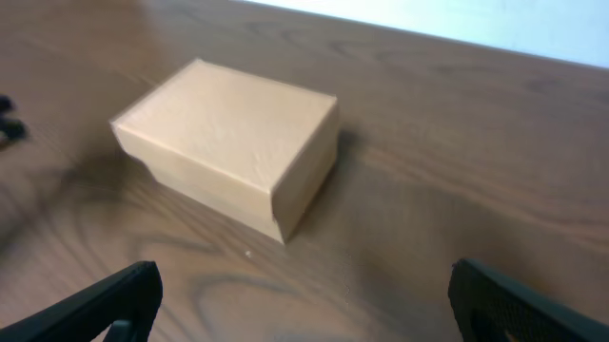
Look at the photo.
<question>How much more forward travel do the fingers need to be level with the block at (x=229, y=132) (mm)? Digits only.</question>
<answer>210</answer>
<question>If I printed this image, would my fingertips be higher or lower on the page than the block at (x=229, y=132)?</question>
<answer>lower</answer>
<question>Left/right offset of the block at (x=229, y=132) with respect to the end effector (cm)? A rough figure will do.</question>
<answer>left 7</answer>
